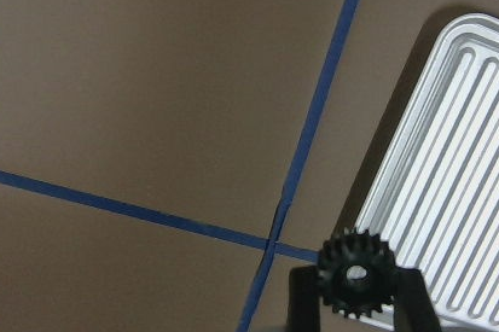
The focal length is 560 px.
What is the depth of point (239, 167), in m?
0.417
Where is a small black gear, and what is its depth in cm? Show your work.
Position in the image: (355, 263)
Endpoints: (357, 233), (357, 316)
Size in pixels = 316 - 233 = 83 px
True size ≈ 2.1 cm
Distance = focal length × true size / size in pixels = 560 × 2.1 / 83 = 14.2 cm
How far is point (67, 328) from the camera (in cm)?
44.8
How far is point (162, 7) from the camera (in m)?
0.383
